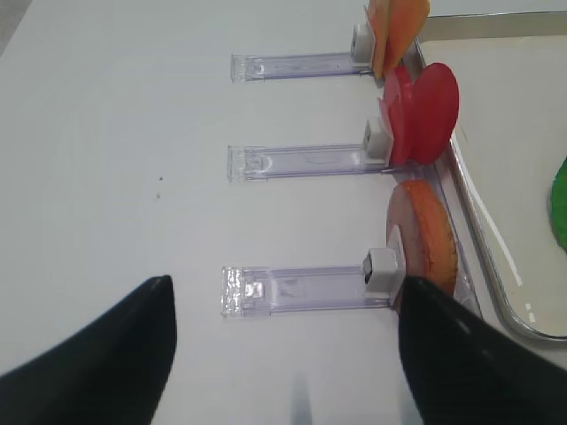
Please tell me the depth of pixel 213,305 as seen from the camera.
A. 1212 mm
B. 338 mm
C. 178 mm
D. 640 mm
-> B
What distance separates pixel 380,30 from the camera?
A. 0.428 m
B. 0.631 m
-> A
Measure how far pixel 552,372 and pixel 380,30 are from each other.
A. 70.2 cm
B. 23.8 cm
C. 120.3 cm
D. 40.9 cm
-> D
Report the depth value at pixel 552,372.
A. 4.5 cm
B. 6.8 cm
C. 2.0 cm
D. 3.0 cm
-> B
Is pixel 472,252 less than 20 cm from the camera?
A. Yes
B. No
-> B
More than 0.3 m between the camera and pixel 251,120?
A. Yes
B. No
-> A
